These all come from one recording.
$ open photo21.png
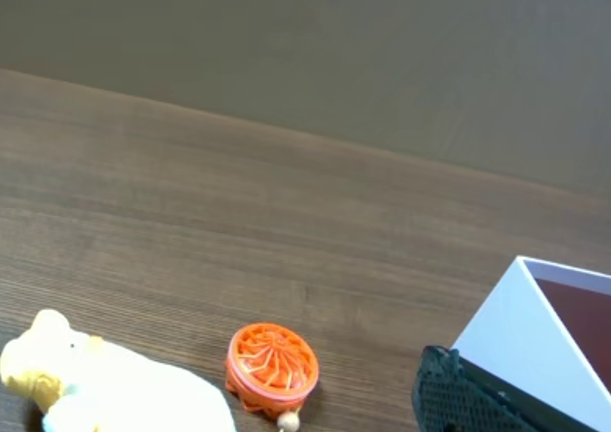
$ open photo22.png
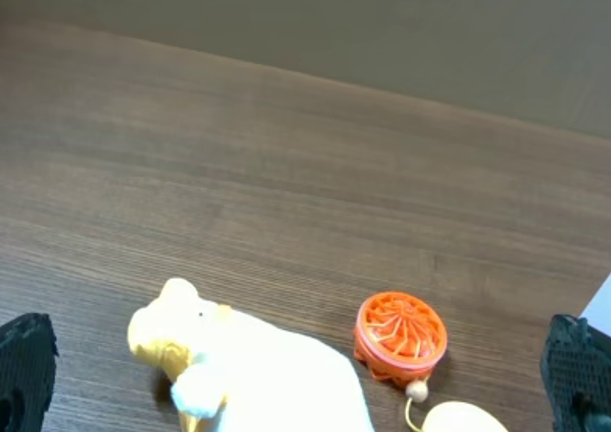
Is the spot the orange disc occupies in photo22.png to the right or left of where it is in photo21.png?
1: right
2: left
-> 1
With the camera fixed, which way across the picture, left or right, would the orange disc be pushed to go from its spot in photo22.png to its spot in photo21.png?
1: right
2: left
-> 2
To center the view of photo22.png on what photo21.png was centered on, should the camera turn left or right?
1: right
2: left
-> 1
